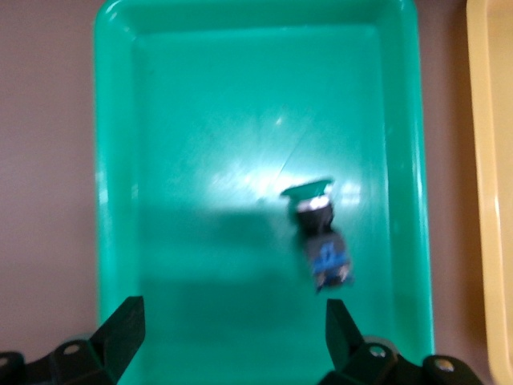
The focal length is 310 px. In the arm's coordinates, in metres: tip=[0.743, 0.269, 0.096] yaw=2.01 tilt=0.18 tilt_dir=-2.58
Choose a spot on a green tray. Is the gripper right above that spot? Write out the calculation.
Green tray: at (232, 102)
Going straight down, the gripper lands at: (247, 273)
Gap right in the picture ≈ -0.009 m
Gap up in the picture ≈ 0.142 m
Picture right, in the arm's axes = (cos(yaw), sin(yaw)) = (cos(2.01), sin(2.01)) = (-0.425, 0.905)
Picture up, in the arm's axes = (-sin(yaw), cos(yaw)) = (-0.905, -0.425)
Move = gap right × picture right + gap up × picture up = -0.009 × (-0.425, 0.905) + 0.142 × (-0.905, -0.425) = (-0.125, -0.068) m
New position = tip + move = (0.743, 0.269) + (-0.125, -0.068) = (0.618, 0.201) m
Distance to move = √((-0.125)² + (-0.068)²) = 0.142 m
Lined up (within 0.02 m)? 0.142 ≥ 0.02, so no
